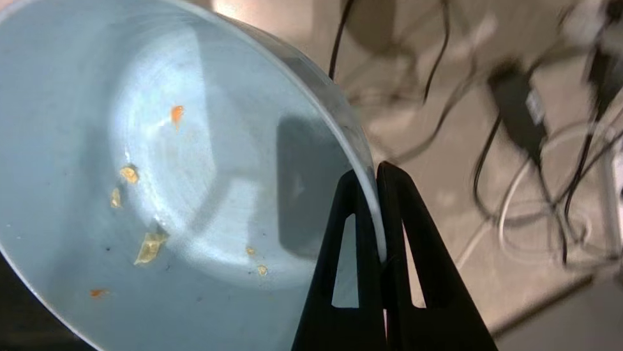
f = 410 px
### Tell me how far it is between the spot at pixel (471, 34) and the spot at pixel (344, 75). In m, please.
The distance is about 0.173 m.

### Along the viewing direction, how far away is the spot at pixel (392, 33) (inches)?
The camera is 20.6 in from the spot at pixel (392, 33).

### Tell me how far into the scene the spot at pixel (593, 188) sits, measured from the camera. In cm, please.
Maybe 61.3 cm.

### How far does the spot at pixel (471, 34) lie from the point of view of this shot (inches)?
It's roughly 20.6 in from the lens.

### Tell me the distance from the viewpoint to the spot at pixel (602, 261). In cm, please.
65.6 cm or so.

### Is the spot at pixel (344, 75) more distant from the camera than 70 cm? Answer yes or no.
No.

